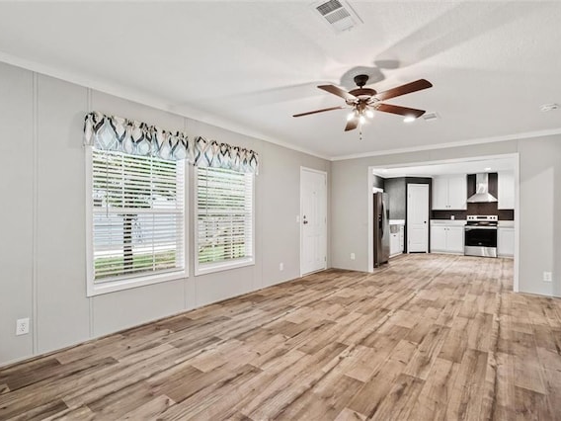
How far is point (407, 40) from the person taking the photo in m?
2.21

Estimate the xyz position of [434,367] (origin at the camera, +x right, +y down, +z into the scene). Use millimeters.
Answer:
(1223, 1247, 2443)

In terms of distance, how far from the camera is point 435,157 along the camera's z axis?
18.0 ft

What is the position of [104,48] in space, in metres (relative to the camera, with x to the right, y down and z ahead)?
(-1.37, -1.25, 2.36)

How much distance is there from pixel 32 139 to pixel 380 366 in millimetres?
3442

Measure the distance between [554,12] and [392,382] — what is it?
264 centimetres

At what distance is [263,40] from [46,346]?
310 cm

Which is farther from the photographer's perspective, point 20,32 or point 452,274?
point 452,274

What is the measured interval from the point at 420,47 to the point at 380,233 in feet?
16.4

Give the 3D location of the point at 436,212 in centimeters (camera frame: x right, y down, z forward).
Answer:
(489, 8, 965)

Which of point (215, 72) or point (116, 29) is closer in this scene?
point (116, 29)

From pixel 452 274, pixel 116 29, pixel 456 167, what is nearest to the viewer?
pixel 116 29

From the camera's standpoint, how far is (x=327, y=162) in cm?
662

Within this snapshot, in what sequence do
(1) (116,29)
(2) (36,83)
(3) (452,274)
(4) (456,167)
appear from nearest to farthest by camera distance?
(1) (116,29) < (2) (36,83) < (3) (452,274) < (4) (456,167)

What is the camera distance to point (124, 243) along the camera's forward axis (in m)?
3.22

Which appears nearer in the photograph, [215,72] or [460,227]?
[215,72]

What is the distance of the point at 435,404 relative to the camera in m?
1.97

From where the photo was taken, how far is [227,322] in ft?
11.1

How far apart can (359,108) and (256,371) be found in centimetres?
242

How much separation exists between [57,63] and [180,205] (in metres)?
1.76

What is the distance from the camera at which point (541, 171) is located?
4600mm

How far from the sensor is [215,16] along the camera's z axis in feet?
6.47

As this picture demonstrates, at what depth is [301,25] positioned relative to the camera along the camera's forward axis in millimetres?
2058
